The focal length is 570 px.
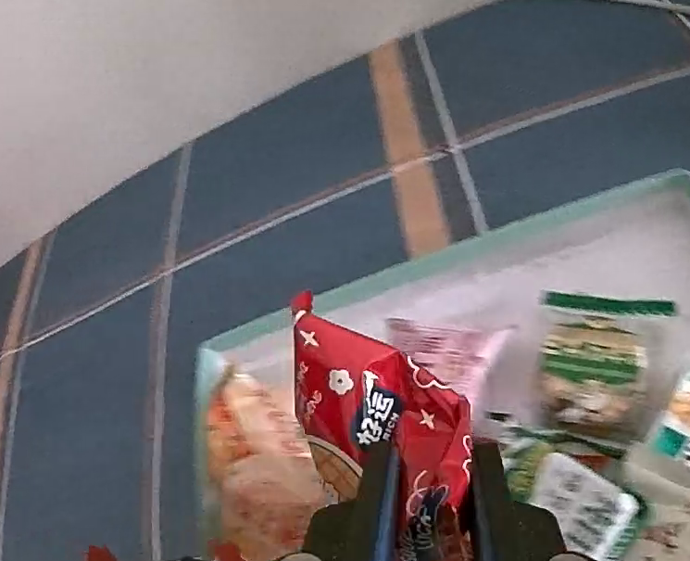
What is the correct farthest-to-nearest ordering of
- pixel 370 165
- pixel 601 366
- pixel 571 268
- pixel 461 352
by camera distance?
1. pixel 370 165
2. pixel 571 268
3. pixel 461 352
4. pixel 601 366

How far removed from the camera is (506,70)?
1.273 ft

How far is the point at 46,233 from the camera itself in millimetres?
582

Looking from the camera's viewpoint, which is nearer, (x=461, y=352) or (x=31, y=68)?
(x=461, y=352)

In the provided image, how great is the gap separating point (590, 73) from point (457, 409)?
1.043 feet

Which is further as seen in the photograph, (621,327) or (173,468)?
(173,468)

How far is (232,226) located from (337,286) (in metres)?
0.12

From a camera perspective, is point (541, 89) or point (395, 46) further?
point (395, 46)

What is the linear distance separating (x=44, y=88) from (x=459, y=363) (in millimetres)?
448

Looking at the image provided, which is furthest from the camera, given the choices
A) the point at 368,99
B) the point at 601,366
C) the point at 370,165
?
the point at 368,99

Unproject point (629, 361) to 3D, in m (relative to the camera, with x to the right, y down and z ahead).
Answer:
(0.125, 0.035, 0.227)

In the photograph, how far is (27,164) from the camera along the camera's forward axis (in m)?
0.51

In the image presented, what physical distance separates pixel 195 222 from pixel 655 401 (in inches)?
14.41

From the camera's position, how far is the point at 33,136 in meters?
0.49

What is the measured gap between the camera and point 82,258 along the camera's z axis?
524mm

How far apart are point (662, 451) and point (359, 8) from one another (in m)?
0.41

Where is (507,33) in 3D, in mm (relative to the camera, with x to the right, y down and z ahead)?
(123, -198, 409)

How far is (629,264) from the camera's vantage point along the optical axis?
270 millimetres

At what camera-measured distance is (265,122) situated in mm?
485

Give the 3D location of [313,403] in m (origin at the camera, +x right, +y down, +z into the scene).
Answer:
(-0.008, 0.031, 0.142)

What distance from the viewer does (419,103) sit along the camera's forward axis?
1.340ft

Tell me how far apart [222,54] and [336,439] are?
0.41 meters

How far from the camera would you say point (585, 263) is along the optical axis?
0.928 ft
